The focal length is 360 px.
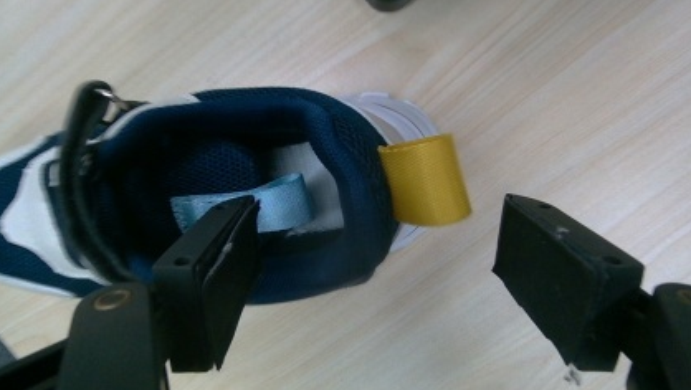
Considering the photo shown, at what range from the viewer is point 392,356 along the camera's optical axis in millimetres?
203

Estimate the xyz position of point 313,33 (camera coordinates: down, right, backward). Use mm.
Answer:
(-85, -17, -188)

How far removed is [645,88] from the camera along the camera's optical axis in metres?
0.183

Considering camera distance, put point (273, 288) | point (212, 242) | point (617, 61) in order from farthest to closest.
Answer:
point (617, 61)
point (273, 288)
point (212, 242)

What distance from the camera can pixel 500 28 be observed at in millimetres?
184

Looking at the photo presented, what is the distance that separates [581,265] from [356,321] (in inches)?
5.92

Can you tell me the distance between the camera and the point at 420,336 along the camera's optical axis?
0.201 metres

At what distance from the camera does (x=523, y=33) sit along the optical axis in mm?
183

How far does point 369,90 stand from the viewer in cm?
19.0

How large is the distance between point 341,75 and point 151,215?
0.116m

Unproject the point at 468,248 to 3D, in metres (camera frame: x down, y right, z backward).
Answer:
(0.029, 0.067, -0.196)

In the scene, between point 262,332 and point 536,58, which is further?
point 262,332

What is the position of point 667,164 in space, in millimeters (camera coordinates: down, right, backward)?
(-16, 168, -186)

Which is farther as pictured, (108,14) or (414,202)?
(108,14)

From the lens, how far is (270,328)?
0.205 m

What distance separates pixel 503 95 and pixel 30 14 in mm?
255

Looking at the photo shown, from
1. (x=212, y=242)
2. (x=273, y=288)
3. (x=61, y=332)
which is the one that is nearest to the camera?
(x=212, y=242)

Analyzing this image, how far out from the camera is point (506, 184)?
7.52 inches

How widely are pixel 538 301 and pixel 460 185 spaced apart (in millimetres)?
33

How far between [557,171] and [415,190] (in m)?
0.142

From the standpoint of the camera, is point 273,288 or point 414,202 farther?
point 273,288

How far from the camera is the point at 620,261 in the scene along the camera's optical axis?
2.60 inches

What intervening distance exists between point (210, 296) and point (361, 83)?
0.148 meters
